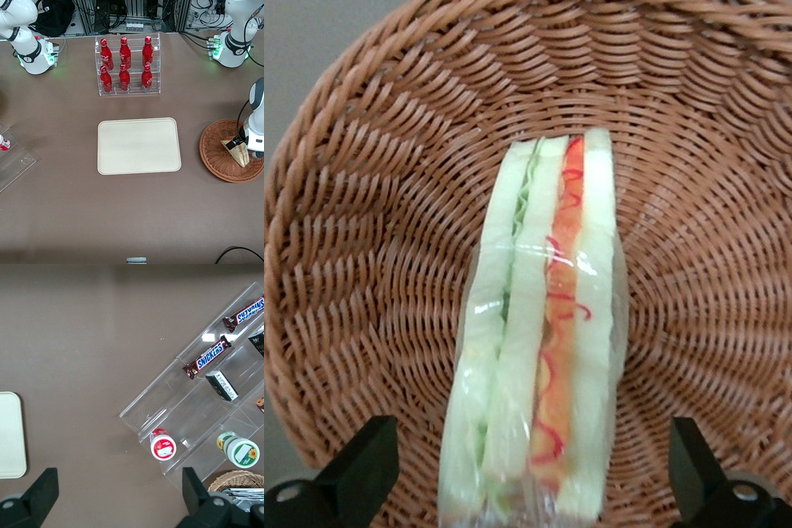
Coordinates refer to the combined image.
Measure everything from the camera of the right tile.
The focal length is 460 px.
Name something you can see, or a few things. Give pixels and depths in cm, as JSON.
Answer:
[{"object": "sandwich", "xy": [538, 366], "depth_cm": 14.1}, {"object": "basket floor", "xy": [758, 259], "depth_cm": 21.3}]

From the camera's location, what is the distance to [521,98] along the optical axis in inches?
8.62

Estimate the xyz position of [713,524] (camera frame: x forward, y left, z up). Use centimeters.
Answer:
(8.8, -3.7, -5.2)

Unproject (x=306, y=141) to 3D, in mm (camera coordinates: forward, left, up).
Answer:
(193, 88, 49)

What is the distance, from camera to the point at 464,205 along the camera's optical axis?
22.8 centimetres

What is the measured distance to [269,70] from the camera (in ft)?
0.82

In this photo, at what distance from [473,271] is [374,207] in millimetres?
88

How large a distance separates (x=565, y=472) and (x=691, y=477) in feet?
0.11

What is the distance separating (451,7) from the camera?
6.83 inches

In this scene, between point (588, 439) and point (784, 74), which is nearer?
point (588, 439)

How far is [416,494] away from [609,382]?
151mm

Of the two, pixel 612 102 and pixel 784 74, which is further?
pixel 612 102

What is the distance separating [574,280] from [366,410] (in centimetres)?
14.9

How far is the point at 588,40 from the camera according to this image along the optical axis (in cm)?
19.0

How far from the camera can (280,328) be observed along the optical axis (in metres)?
0.22

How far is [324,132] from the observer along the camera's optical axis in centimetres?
19.3

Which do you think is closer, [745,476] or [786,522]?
[786,522]

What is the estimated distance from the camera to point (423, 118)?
21.4 cm
